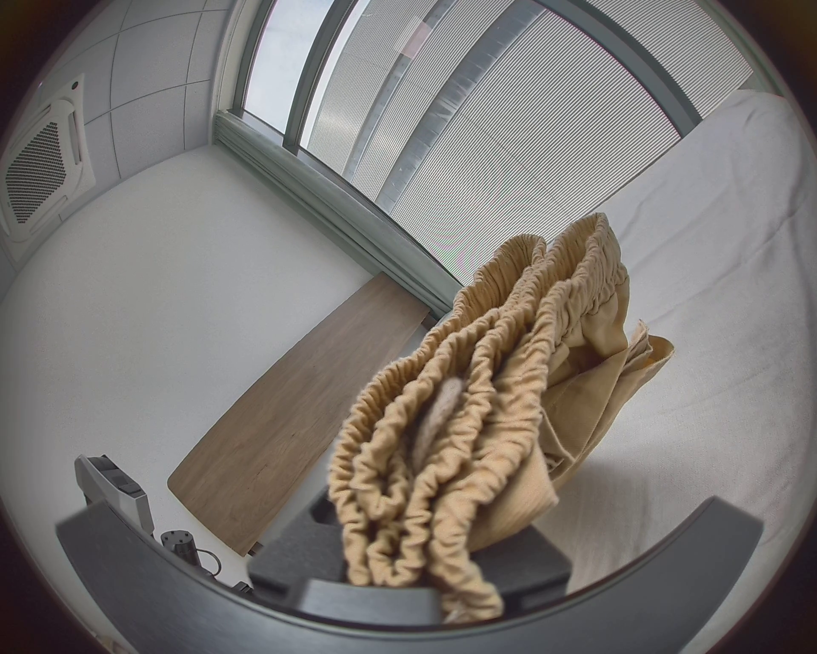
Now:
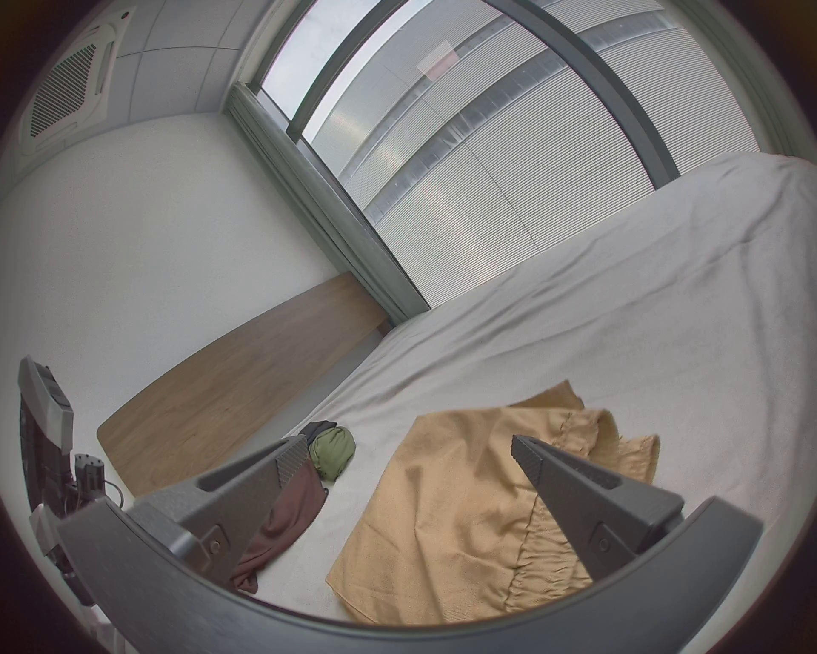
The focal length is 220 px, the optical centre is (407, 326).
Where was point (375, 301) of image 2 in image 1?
[414, 297]
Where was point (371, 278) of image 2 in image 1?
[406, 274]
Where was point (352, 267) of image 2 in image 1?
[384, 266]
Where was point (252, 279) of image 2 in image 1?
[288, 301]
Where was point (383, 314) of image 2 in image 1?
[424, 308]
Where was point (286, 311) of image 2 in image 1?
[329, 326]
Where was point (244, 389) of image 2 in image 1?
[306, 412]
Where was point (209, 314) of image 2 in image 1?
[255, 345]
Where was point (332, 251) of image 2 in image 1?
[361, 255]
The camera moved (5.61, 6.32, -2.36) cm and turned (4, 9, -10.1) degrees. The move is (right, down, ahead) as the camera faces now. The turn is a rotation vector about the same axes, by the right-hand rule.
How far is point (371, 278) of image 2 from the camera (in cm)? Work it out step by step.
Match in image 1: (406, 274)
Lens distortion: small
Corrected for the turn = (406, 274) rotated by (-4, -9, 10.1) degrees = (379, 287)
Disparity in y = 287 - 278 = 9 px, too small to triangulate
Depth: about 128.4 cm
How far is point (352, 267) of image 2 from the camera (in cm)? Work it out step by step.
Match in image 1: (384, 266)
Lens distortion: small
Corrected for the turn = (384, 266) rotated by (-4, -9, 10.1) degrees = (359, 275)
Disparity in y = 275 - 267 = 8 px, too small to triangulate
Depth: about 130.2 cm
